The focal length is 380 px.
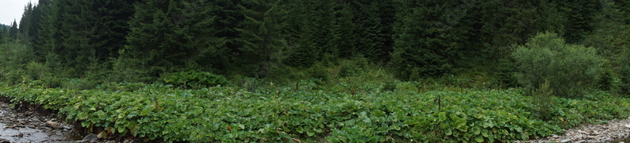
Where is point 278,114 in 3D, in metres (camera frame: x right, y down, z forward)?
(-0.89, 1.04, 9.19)

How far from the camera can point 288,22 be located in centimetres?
2926

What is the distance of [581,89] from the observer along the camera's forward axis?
62.8ft

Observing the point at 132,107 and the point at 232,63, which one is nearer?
the point at 132,107

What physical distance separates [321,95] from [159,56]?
503 inches

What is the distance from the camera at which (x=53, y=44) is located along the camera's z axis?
1174 inches

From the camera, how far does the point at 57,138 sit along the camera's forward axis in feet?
32.8

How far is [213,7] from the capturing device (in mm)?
25064

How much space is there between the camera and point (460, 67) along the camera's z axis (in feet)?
97.5

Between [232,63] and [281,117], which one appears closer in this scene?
[281,117]

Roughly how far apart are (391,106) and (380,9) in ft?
92.1

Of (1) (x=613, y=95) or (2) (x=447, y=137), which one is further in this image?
(1) (x=613, y=95)

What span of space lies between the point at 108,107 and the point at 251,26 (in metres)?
14.3

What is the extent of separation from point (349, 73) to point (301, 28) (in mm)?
5102

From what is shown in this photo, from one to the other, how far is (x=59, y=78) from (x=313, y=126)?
18.2 meters

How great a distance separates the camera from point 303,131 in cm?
872

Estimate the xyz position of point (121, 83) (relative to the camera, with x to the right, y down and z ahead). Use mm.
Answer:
(-8712, 554, 16899)

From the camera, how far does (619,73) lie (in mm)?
27395

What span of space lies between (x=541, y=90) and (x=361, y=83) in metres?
13.0

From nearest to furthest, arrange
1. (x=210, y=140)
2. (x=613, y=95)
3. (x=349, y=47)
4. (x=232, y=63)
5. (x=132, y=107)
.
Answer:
(x=210, y=140)
(x=132, y=107)
(x=613, y=95)
(x=232, y=63)
(x=349, y=47)

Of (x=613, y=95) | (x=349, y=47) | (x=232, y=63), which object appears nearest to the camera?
(x=613, y=95)

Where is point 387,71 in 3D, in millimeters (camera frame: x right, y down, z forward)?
(5855, 29, 31385)

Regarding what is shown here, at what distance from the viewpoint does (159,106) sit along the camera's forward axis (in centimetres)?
984
